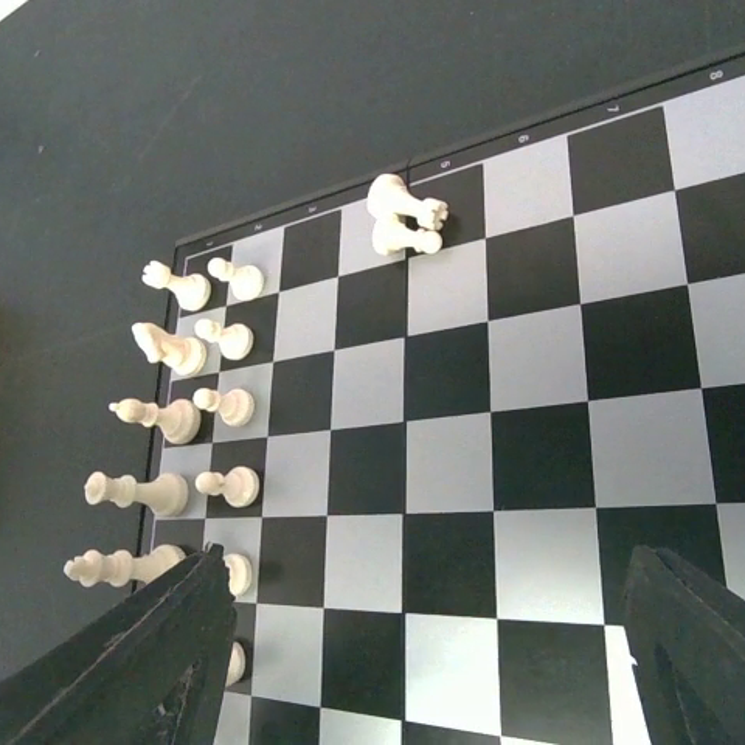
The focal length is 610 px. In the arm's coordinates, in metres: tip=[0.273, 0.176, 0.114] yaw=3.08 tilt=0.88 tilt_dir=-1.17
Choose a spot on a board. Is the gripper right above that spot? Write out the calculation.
Board: pixel (629, 357)
Spot straight below the gripper: (579, 577)
Error right in the picture ≈ 0.019 m
Error up in the picture ≈ 0.062 m
Picture right, in the arm's axes = (cos(yaw), sin(yaw)) = (cos(3.08), sin(3.08)) = (-0.998, 0.062)
Picture up, in the arm's axes = (-sin(yaw), cos(yaw)) = (-0.062, -0.998)
Move = error right * picture right + error up * picture up = 0.019 * (-0.998, 0.062) + 0.062 * (-0.062, -0.998) = (-0.023, -0.061) m
Target = tip + move = (0.273, 0.176) + (-0.023, -0.061) = (0.250, 0.115) m
Length of the move = sqrt((-0.023)^2 + (-0.061)^2) = 0.065 m
Lined up (within 0.02 m)? 0.065 >= 0.02, so no
